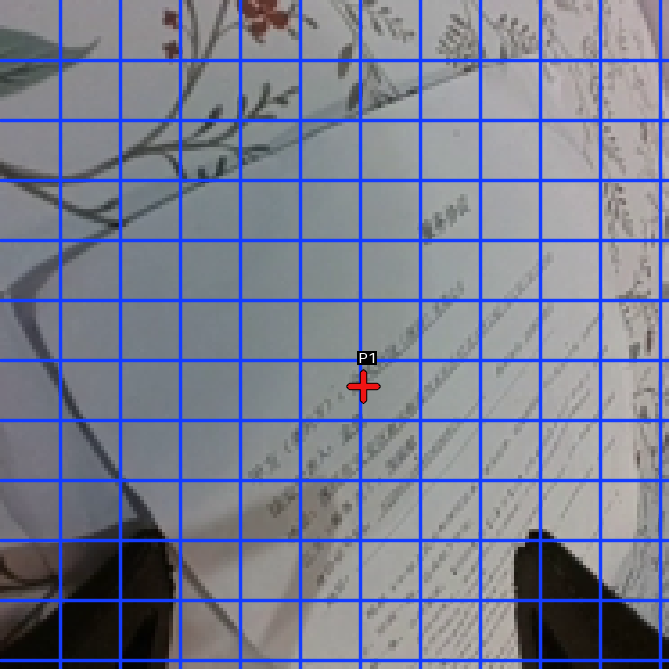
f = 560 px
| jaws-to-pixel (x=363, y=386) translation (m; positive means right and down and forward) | [+0.005, -0.007, +0.047] |
